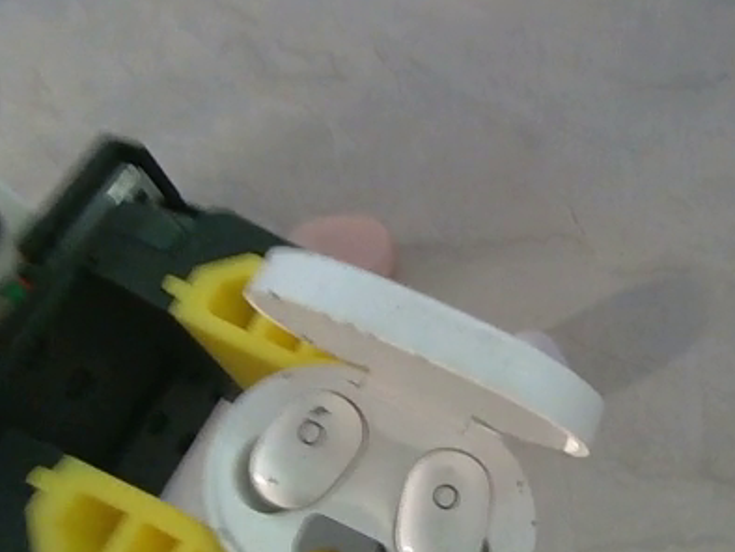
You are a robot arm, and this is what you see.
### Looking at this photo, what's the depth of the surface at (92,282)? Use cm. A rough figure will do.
The surface at (92,282) sits about 16 cm away.

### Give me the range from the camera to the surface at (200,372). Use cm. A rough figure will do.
I'd estimate 19 cm.

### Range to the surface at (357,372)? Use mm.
Depth: 133 mm.

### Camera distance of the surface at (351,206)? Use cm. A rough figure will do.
Its depth is about 45 cm.

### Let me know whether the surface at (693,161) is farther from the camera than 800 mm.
No

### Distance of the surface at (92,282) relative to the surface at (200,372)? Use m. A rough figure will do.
My estimate is 0.04 m.

